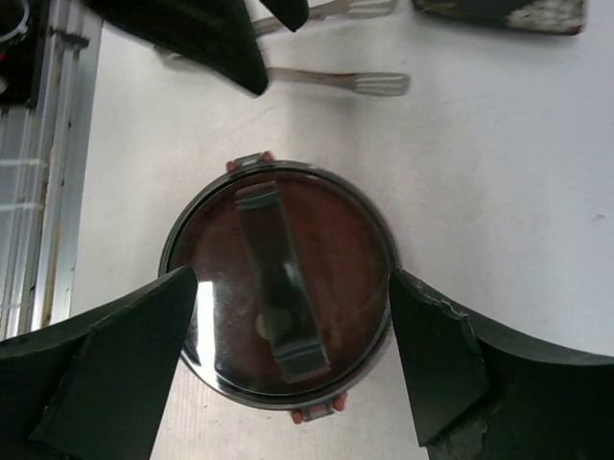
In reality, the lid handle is 23 mm wide.
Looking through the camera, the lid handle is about 182 mm away.
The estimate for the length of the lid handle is 107 mm.
